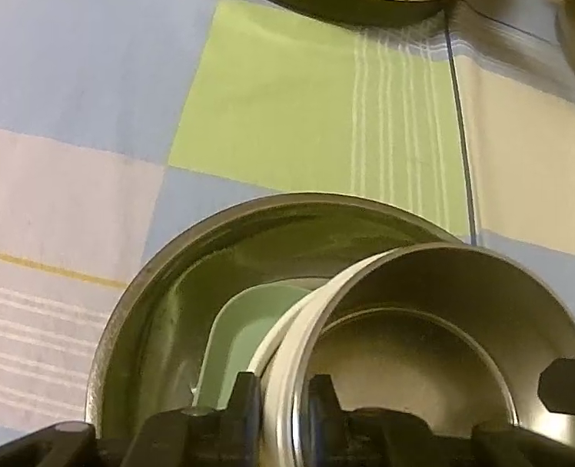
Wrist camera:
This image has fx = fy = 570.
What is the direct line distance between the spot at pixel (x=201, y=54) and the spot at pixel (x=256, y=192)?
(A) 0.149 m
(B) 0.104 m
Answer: (B) 0.104 m
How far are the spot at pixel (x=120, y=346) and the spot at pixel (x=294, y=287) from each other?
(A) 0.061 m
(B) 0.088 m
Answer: (B) 0.088 m
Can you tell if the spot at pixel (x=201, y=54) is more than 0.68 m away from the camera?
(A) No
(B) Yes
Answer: (A) No
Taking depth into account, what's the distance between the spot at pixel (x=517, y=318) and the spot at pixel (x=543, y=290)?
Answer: 0.015 m
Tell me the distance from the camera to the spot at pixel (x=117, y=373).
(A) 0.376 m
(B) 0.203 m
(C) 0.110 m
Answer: (B) 0.203 m
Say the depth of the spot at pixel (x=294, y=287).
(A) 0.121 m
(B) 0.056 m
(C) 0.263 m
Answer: (C) 0.263 m
